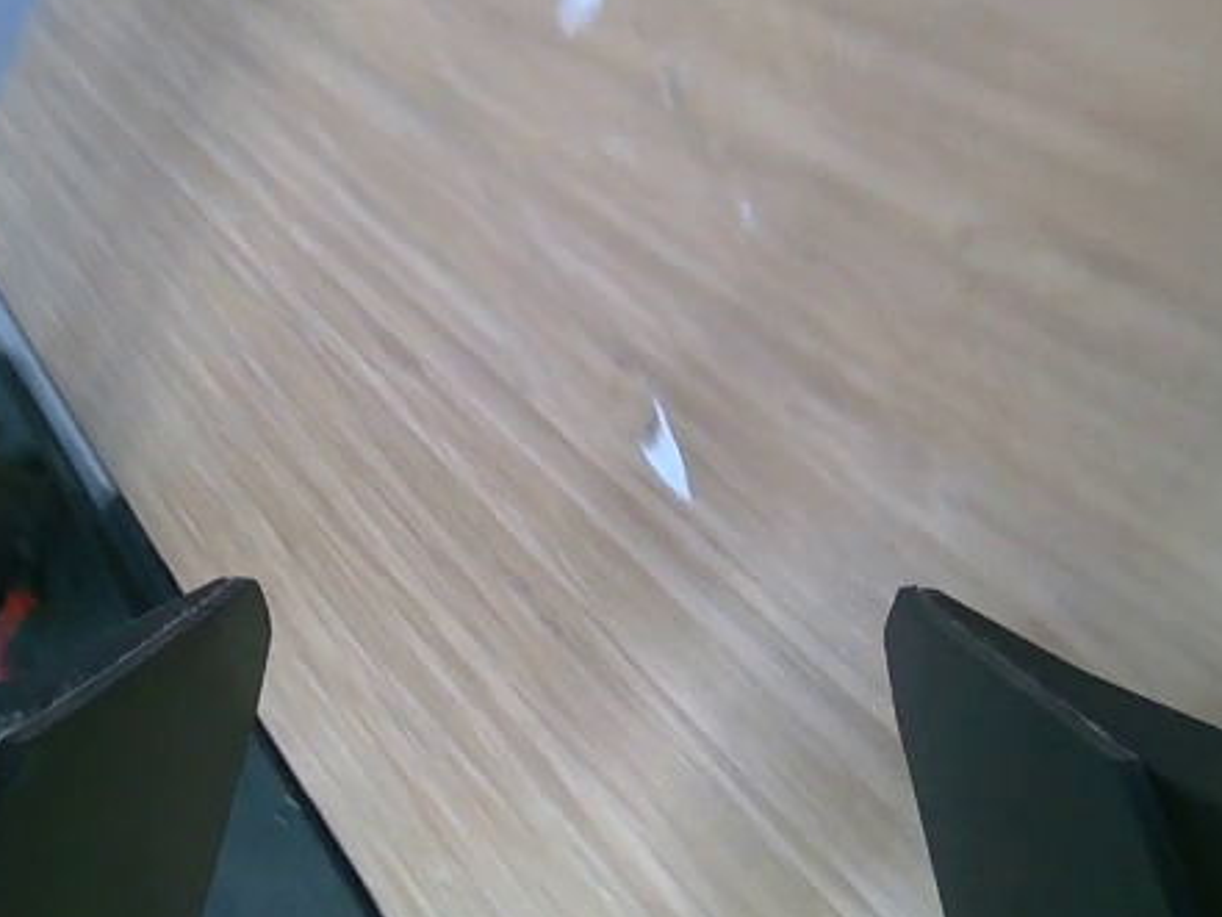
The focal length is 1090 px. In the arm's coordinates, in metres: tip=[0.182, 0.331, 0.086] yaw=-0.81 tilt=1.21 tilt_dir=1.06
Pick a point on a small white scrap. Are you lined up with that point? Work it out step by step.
Small white scrap: pixel (580, 1)
Where the gripper would land if lowered straight down: (845, 657)
Error right in the image ≈ -0.064 m
Error up in the image ≈ 0.177 m
Image right, in the arm's axes = (cos(yaw), sin(yaw)) = (cos(-0.81), sin(-0.81)) = (0.689, -0.724)
Image up, in the arm's axes = (-sin(yaw), cos(yaw)) = (0.724, 0.689)
Move = error right * image right + error up * image up = -0.064 * (0.689, -0.724) + 0.177 * (0.724, 0.689) = (0.084, 0.168) m
Target = tip + move = (0.182, 0.331) + (0.084, 0.168) = (0.266, 0.499) m
Distance to move = sqrt(0.084^2 + 0.168^2) = 0.188 m
Lined up (within 0.02 m)? 0.188 >= 0.02, so no
